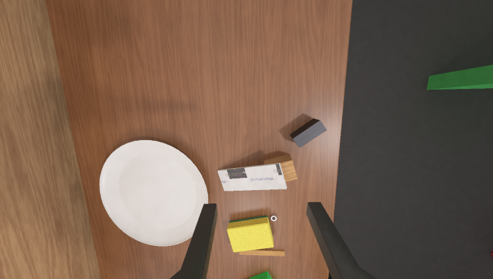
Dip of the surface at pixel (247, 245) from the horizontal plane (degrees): 0°
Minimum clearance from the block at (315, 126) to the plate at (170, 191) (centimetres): 21.6 centimetres
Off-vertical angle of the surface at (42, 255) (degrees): 0°
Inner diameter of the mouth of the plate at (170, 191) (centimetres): 27.4 centimetres
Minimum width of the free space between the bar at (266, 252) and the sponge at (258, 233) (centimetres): 1.6 centimetres
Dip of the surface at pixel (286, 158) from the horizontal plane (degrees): 89°
